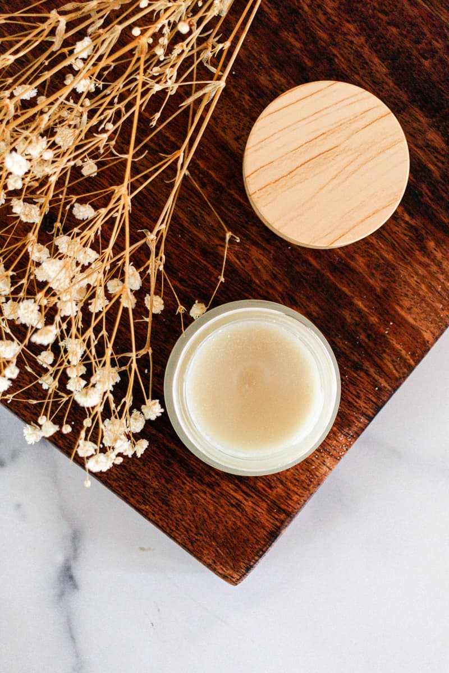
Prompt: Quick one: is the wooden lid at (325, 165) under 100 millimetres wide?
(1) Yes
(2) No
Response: 1

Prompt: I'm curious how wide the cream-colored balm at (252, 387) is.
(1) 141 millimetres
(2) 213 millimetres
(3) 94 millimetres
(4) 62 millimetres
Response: 4

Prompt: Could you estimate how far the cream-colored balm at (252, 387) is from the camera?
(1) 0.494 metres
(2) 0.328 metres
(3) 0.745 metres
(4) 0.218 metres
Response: 2

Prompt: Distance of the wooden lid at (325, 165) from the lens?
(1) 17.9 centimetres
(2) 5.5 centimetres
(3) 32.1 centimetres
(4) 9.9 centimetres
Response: 3

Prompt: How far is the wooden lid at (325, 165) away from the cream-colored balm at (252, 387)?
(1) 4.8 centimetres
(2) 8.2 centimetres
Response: 2

